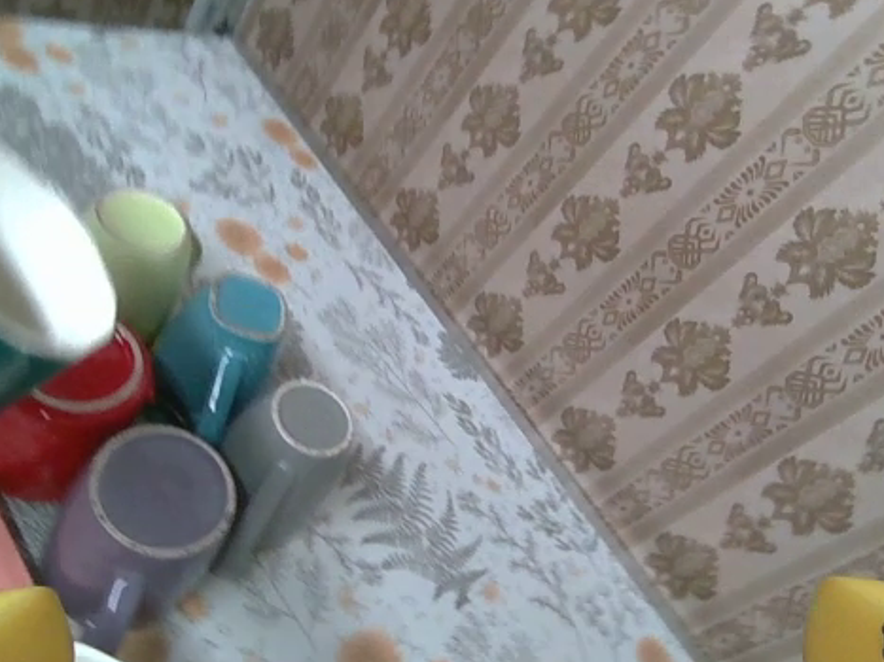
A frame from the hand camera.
- Does a leftward translation of the gripper move it toward the light blue mug at pixel [216, 352]? Answer yes or no.
= yes
- To line the gripper up with the red mug at pixel [35, 447] along the image's horizontal axis, should it move left or right?
= left
- do the fingertips overshoot the light blue mug at pixel [216, 352] when the gripper goes 5.6 in forward? Answer yes or no.
= no
- would the gripper's fingertips end up short of the red mug at pixel [35, 447] after going 16 in forward? Answer yes or no.
= no
